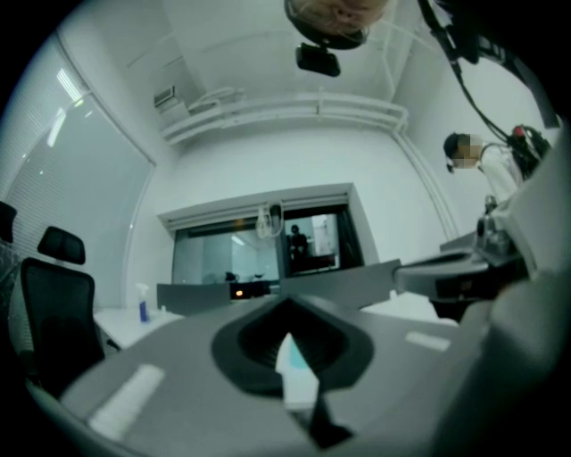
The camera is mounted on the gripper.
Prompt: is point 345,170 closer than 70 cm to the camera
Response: no

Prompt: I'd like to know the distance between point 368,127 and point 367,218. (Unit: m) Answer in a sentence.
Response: In the real scene, point 368,127 and point 367,218 are separated by 1.660 m, point to point.

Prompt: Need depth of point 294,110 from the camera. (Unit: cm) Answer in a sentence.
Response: The range from the camera to point 294,110 is 126.6 cm.

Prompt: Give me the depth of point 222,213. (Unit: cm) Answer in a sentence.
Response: Along the camera's viewing axis, point 222,213 is 129.9 cm out.

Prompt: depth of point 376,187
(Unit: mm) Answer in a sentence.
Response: In camera coordinates, point 376,187 has a depth of 1141 mm.

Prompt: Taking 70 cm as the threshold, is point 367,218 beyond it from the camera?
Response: yes

